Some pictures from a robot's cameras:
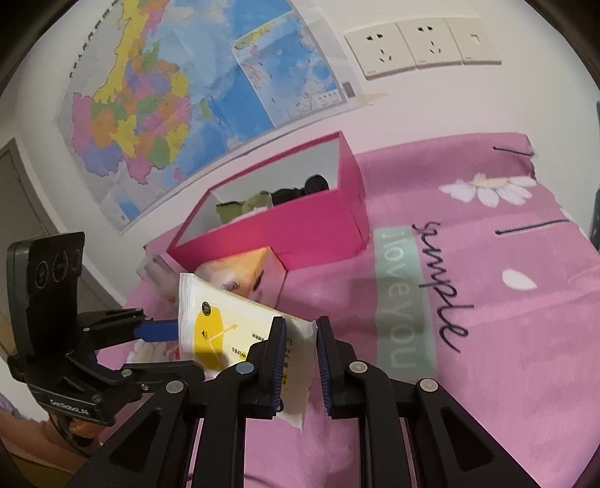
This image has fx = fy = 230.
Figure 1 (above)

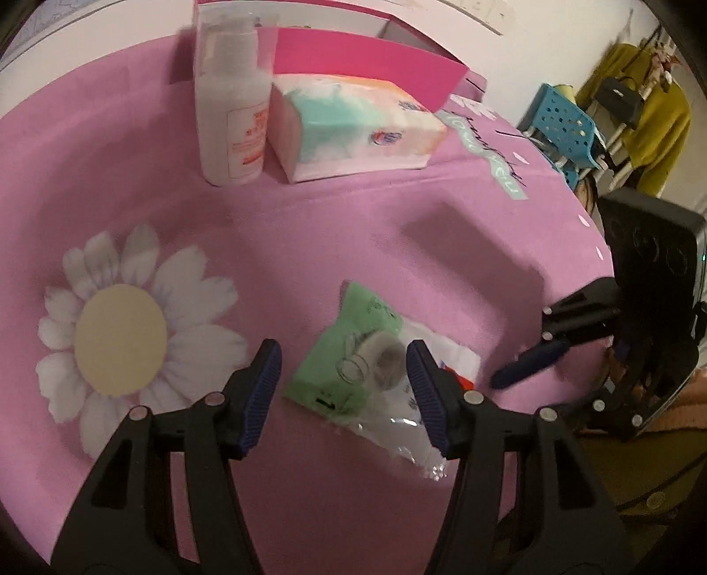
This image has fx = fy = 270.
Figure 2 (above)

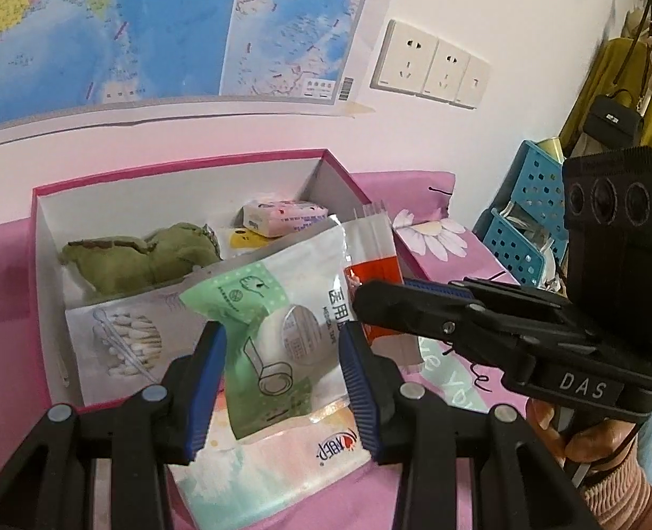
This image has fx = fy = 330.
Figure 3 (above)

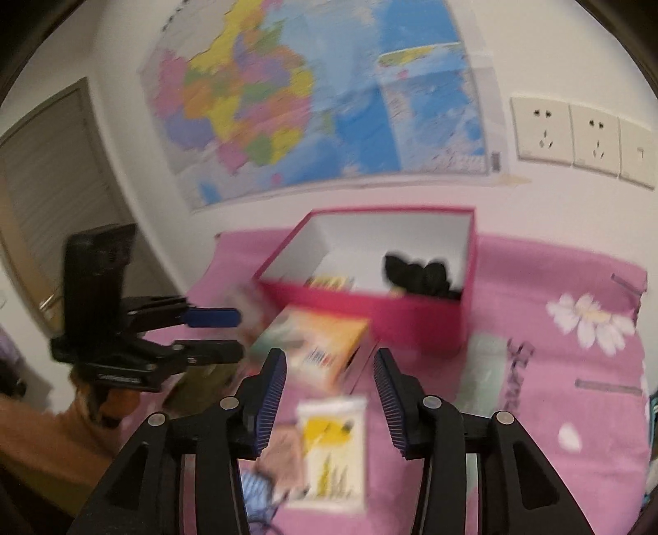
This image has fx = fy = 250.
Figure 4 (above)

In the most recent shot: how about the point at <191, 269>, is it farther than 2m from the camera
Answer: no
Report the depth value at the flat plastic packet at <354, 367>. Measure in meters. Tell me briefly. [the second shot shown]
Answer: Maybe 0.129m.
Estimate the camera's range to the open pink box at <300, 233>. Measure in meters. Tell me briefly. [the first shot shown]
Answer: Roughly 0.247m from the viewpoint.
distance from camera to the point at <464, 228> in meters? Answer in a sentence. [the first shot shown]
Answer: The camera is 0.210m from the point at <464, 228>.
